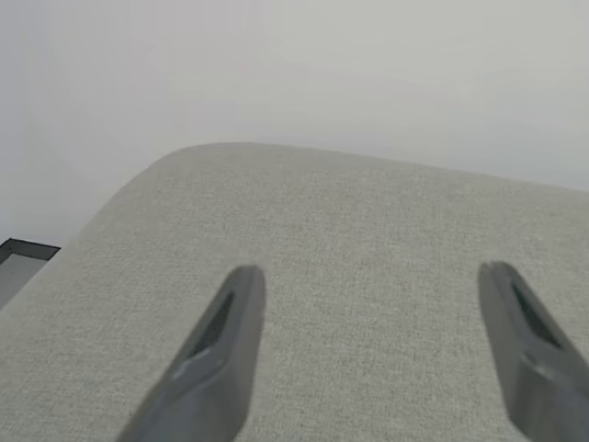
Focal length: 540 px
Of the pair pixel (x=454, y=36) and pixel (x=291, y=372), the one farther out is pixel (x=454, y=36).
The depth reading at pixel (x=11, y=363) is 12.6 in.
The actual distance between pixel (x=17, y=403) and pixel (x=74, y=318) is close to 2.4 in.
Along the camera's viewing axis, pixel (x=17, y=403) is 11.7 in out.
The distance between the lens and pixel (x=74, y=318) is 13.6 in.
